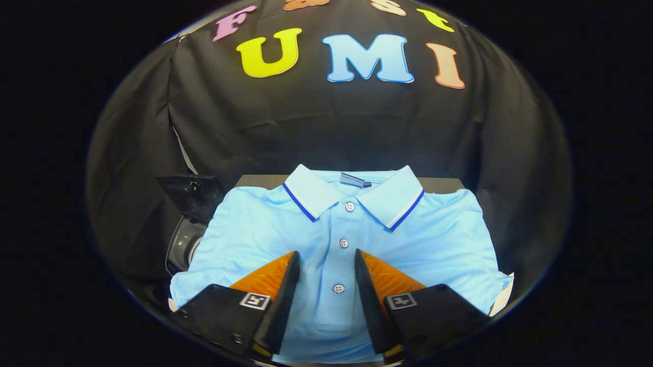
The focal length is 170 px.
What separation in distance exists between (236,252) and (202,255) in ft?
0.185

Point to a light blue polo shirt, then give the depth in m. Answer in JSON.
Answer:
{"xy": [433, 244], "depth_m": 0.128}

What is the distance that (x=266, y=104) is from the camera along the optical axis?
629 millimetres

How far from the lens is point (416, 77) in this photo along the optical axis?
17.62 inches

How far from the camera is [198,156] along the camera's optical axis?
719 millimetres

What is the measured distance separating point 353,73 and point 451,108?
45.6 centimetres

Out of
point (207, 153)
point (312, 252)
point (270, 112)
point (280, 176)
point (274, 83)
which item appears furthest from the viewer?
point (207, 153)

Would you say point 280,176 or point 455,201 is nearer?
point 455,201

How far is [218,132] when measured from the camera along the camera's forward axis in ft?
2.213

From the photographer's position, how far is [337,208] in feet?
0.560

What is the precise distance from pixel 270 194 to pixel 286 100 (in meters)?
0.636

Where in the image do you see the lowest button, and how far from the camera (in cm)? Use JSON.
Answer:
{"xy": [338, 288], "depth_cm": 11.5}

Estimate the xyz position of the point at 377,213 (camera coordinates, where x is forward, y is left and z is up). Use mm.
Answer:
(155, -45, -26)

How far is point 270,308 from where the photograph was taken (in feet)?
0.186

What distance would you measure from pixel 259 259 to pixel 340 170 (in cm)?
75.3

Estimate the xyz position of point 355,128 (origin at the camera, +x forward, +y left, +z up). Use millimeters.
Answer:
(687, -105, 313)

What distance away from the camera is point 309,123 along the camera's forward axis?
696mm

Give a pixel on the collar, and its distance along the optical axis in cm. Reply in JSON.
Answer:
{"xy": [311, 193], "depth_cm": 18.7}

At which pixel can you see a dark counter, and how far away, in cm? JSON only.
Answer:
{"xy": [260, 180], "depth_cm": 25.6}

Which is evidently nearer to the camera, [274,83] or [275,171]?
[274,83]

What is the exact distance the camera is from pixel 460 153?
0.639m

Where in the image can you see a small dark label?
[355,180]
